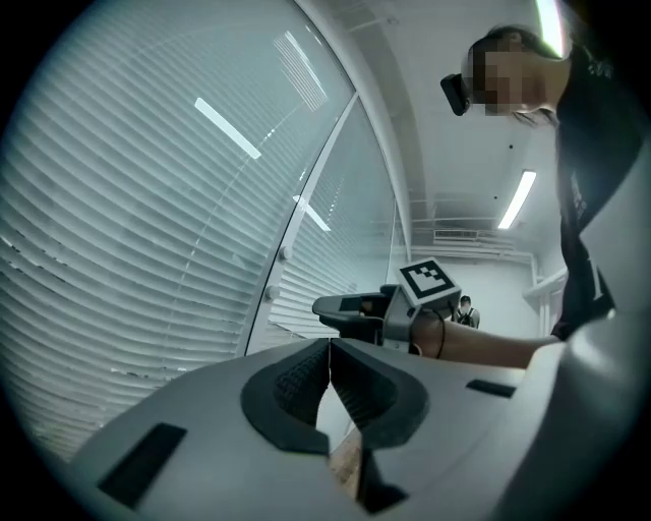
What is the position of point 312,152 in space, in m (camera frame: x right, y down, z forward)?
(-0.051, -0.408, 0.503)

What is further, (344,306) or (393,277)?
(393,277)

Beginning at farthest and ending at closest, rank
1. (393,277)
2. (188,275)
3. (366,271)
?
(393,277) > (366,271) > (188,275)

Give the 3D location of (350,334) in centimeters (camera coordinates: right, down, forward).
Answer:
(3.2, 9.7, 19.0)

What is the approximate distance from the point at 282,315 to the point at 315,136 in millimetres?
662

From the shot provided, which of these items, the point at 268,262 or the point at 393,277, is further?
the point at 393,277

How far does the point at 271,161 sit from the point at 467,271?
169.03 inches

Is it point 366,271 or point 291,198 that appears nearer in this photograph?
point 291,198

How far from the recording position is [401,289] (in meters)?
0.172

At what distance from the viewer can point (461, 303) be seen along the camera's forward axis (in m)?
2.411

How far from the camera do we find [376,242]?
1142mm

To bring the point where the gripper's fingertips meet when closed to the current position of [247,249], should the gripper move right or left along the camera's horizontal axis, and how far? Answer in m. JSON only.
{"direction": "left", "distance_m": 0.194}

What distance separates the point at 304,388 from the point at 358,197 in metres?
0.918

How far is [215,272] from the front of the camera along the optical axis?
277 millimetres

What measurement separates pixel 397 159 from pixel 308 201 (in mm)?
2238

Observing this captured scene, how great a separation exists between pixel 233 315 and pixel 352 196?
755mm

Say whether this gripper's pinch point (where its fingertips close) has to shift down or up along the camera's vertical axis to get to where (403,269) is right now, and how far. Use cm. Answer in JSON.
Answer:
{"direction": "up", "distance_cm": 4.3}

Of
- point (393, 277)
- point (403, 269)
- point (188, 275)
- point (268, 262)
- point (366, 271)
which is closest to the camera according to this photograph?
point (403, 269)

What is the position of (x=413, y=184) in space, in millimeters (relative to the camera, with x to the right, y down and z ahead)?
(1698, -1490, 2581)

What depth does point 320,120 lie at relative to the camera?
529mm

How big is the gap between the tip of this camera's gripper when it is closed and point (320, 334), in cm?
52.1

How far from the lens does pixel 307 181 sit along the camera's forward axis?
18.76 inches

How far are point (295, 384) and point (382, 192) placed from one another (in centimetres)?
154.8

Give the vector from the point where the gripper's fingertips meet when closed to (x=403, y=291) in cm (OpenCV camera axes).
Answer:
(8.2, -1.7, 5.8)

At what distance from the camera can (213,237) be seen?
10.69 inches

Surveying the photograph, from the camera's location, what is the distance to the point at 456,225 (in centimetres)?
284.6

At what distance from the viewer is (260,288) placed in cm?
36.5
